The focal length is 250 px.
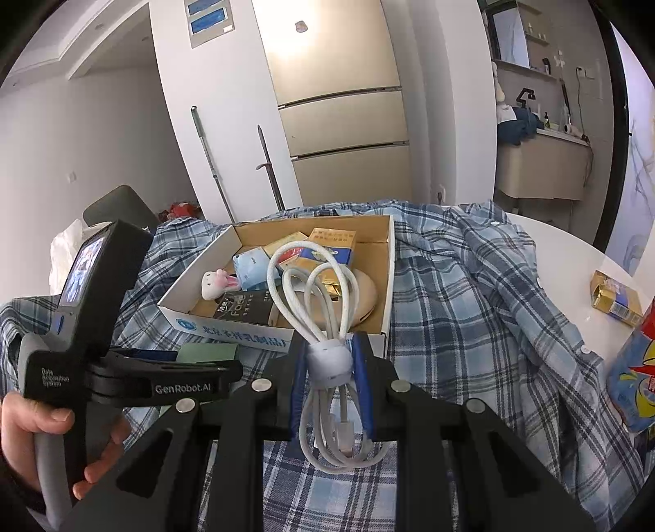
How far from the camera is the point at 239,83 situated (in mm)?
1184

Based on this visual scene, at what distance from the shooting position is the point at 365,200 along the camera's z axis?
1.13m

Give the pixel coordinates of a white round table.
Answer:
(573,262)

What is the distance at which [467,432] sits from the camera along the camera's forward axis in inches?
2.13

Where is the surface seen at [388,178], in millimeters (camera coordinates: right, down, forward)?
(275, -425, 1048)

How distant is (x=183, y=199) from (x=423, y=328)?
3647mm

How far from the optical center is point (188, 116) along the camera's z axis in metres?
1.31

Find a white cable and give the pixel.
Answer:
(315,286)

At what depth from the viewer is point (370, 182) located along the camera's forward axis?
3.516ft

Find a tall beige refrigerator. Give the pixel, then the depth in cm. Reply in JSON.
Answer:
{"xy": [339, 119], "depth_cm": 90.6}

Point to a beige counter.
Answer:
(544,163)

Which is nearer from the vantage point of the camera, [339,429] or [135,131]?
[339,429]

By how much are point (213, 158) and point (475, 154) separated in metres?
1.64

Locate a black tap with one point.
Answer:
(526, 95)

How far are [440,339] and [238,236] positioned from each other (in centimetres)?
32.0

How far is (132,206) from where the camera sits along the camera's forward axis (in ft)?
2.74

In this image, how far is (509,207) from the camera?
57.95 inches

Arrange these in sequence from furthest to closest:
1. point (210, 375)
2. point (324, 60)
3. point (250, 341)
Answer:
point (324, 60)
point (250, 341)
point (210, 375)

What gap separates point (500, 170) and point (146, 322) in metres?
1.57

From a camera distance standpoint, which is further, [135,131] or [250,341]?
[135,131]

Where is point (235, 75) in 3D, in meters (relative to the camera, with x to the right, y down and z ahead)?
(-0.579, -1.248, 1.147)

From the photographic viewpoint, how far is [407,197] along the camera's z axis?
1094 millimetres
